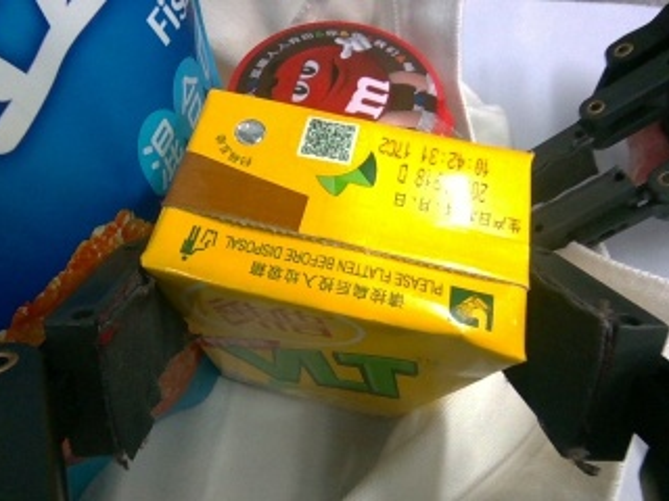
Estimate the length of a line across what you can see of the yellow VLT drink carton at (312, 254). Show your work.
True span ≈ 5.9 cm
Endpoints: (158, 223), (522, 298)
Span in pixels = √((522 − 158)² + (298 − 223)²) = 372 px
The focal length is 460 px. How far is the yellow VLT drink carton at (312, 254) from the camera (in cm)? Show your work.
Depth = focal length × true span ÷ span in pixels = 460 × 5.9 ÷ 372 = 7.3 cm
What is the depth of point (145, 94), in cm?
8.6
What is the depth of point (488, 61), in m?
0.236
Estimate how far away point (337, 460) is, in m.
0.160
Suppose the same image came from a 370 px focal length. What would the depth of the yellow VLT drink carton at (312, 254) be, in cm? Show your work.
Depth = focal length × true span ÷ span in pixels = 370 × 5.9 ÷ 372 = 5.9 cm
